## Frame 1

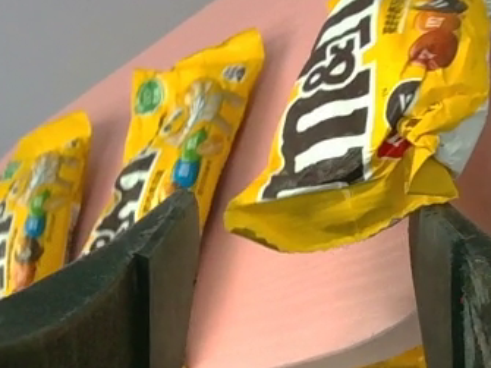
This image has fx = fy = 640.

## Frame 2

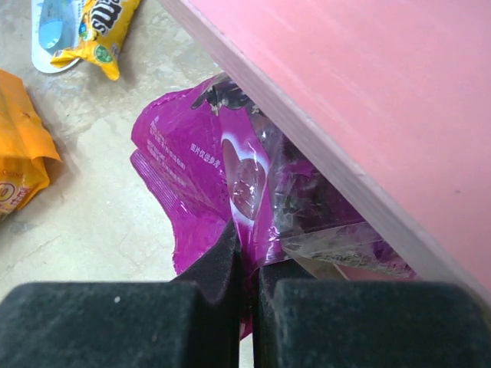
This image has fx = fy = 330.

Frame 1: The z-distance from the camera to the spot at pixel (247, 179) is 22.3 cm.
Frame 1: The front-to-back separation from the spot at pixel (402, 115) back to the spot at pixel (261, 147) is 9.5 cm.
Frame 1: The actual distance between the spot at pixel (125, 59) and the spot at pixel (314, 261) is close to 41.3 cm.
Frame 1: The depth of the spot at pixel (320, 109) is 14.8 cm.
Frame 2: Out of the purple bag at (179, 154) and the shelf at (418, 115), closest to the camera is the shelf.
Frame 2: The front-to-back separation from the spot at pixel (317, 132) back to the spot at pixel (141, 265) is 18.7 cm.
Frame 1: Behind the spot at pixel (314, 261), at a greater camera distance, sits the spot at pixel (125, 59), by 37.2 cm.
